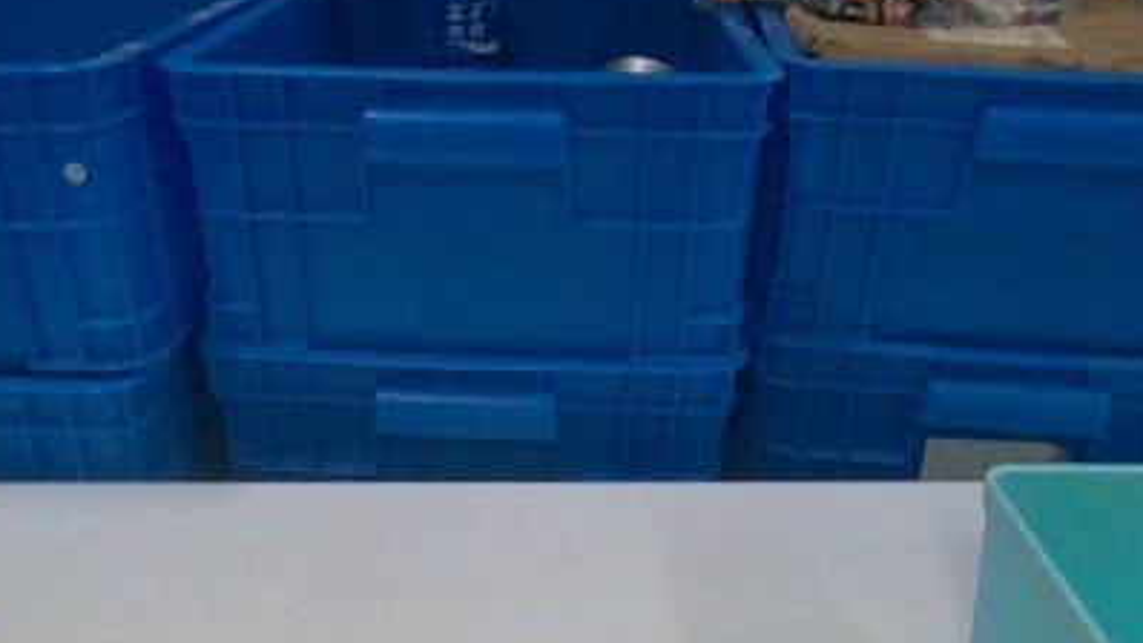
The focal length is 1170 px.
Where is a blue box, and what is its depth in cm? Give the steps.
Pixel: (544, 205)
Opposite edges: (193, 149), (753, 170)
Apparent span = sqrt((753 - 193)^2 + (170 - 149)^2) = 560 px
Actual span: about 29.0 cm
Distance = focal length * actual span / apparent span = 1170 * 29.0 / 560 = 60.6 cm
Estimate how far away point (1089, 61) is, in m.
0.704
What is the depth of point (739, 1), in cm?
77.1
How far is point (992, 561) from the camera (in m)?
0.445
